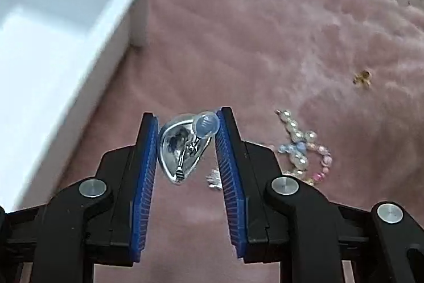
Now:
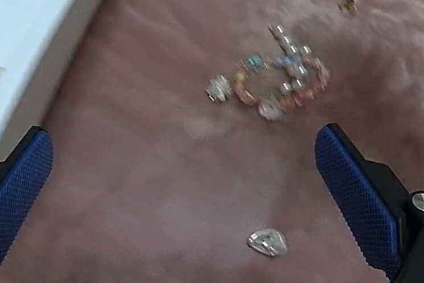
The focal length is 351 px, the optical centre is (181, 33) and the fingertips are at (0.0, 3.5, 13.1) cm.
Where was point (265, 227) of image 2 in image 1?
out of view
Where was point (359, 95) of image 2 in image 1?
[360, 182]
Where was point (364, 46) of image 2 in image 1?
[373, 128]
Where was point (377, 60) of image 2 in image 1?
[384, 143]
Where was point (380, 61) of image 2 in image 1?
[388, 144]
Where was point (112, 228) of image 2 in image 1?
out of view
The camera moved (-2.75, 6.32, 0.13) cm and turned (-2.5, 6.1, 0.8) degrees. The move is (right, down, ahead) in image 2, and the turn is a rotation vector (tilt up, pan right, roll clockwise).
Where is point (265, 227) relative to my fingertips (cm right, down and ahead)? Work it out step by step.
In image 1: out of view, so can't triangulate
Estimated depth ≈ 21.3 cm
Right of the camera ≈ 5.9 cm
Down from the camera ≈ 13.5 cm
Offset = (right, down, depth) - fingertips = (5.9, 13.5, 21.3) - (0.0, 3.5, 13.1) = (5.9, 10.0, 8.2) cm
Is that point where the fingertips would close? no
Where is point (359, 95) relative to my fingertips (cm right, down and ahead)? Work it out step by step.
In image 1: (360, 182)
Lens distortion: too large to triangulate
Estimated depth ≈ 28.1 cm
Right of the camera ≈ 15.9 cm
Down from the camera ≈ 5.5 cm
Offset = (right, down, depth) - fingertips = (15.9, 5.5, 28.1) - (0.0, 3.5, 13.1) = (15.9, 2.0, 15.0) cm
Is that point where the fingertips would close? no
